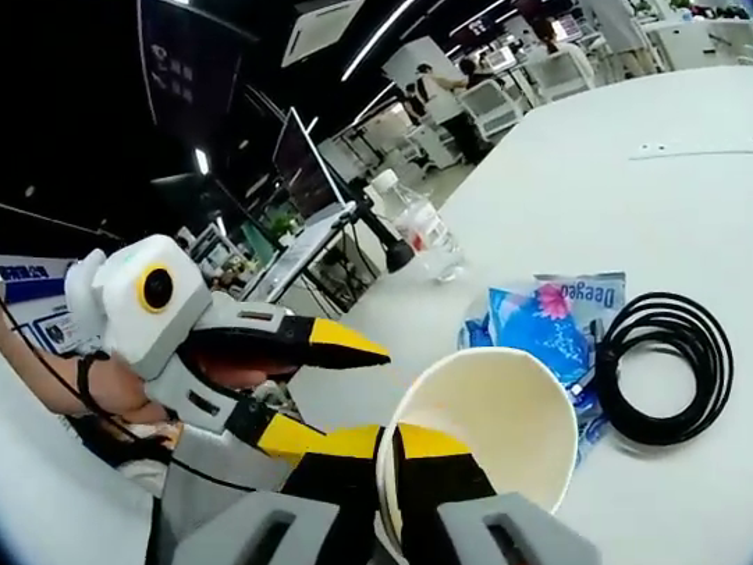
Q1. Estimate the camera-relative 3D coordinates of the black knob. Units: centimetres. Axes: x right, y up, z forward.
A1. (-12.1, 0.0, 12.6)

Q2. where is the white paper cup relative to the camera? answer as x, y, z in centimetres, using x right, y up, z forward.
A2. (4.6, -4.7, 10.7)

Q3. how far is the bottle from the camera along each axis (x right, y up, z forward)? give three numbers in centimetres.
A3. (4.3, 8.3, 37.0)

